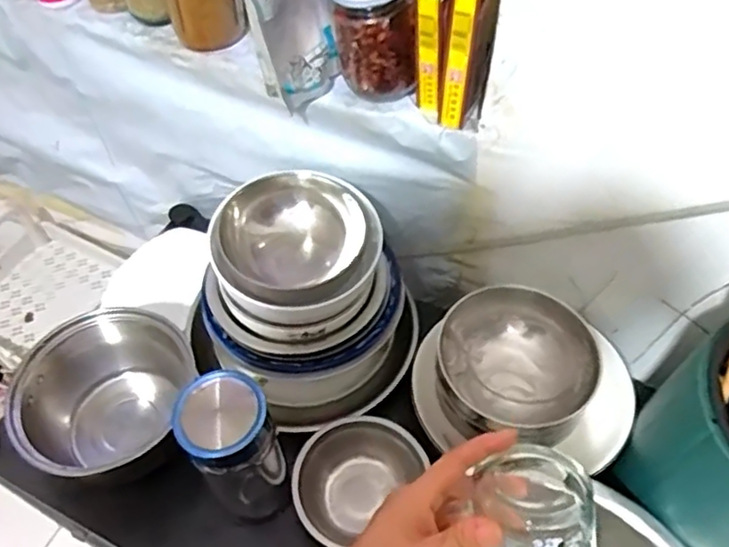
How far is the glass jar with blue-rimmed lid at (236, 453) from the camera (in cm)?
54.8
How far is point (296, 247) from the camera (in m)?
0.572
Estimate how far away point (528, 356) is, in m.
0.533
